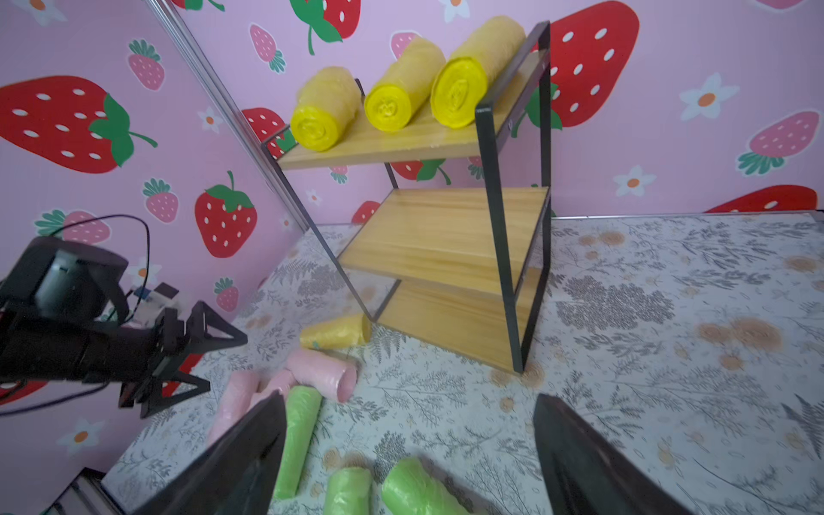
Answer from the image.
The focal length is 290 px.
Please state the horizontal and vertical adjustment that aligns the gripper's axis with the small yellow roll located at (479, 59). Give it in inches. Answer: Shift 2.0 in to the right and 4.4 in up.
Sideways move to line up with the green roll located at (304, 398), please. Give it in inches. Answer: That's 6.7 in to the left.
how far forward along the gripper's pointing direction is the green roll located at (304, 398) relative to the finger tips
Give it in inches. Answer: 10.3 in ahead.
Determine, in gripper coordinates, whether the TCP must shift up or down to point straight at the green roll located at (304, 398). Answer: For pointing at the green roll located at (304, 398), the required vertical shift in the gripper's own frame is down.
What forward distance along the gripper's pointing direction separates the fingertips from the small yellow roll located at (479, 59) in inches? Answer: Approx. 7.4 in.
